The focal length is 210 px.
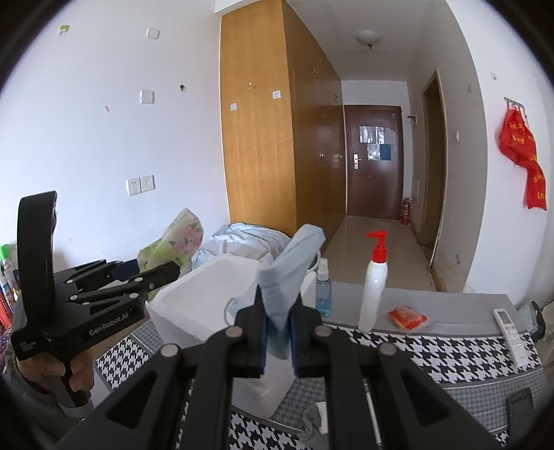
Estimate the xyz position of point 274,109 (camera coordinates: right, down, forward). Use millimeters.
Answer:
(-21, -821, 1215)

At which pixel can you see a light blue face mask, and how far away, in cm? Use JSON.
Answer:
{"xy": [288, 273], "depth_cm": 8.8}

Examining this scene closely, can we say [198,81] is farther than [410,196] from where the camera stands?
No

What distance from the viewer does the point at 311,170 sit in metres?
1.635

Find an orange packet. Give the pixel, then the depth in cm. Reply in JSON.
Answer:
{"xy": [406, 318], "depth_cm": 33.2}

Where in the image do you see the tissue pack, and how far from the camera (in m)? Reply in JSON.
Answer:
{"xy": [173, 245], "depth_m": 0.171}

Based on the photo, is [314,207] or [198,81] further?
[314,207]

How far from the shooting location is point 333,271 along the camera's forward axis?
6.301ft

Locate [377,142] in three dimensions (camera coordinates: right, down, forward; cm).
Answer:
(164.7, -152.9, 296.9)

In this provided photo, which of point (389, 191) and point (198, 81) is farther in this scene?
point (389, 191)

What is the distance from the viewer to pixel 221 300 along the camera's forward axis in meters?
0.335

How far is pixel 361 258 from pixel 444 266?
3.011ft

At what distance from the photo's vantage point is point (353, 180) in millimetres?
3373

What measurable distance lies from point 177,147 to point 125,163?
36.2 centimetres

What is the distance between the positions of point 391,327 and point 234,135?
4.892 feet

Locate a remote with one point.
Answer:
(511, 337)

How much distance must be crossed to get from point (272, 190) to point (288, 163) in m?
0.218

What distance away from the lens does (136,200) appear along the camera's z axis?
3.042 ft

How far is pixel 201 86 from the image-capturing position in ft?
3.745

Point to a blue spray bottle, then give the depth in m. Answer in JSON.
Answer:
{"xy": [322, 293], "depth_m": 0.392}

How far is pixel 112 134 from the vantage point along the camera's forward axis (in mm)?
715

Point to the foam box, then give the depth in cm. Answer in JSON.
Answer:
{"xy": [204, 297], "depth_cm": 30.2}

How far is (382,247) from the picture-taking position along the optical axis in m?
0.311
